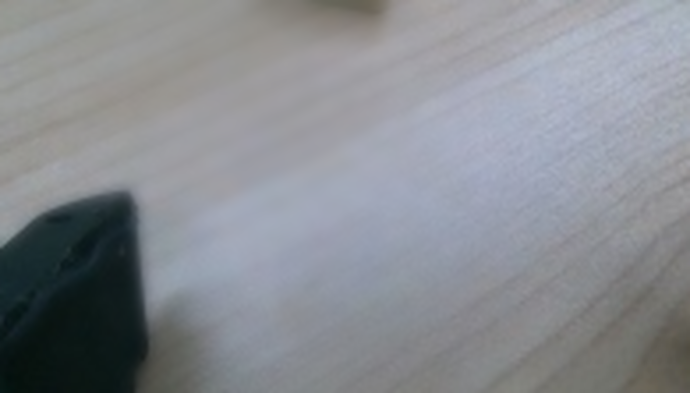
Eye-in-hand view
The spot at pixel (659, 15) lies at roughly 13.2cm from the camera.
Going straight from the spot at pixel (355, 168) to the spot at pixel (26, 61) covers 5.8cm.
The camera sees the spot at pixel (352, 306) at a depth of 10.7cm.
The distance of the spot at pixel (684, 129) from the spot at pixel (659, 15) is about 2.3cm.
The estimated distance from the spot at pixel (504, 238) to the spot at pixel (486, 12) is 4.3cm.
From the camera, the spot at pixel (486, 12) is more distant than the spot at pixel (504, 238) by 2.0cm.
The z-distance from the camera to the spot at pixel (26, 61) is 12.8cm.
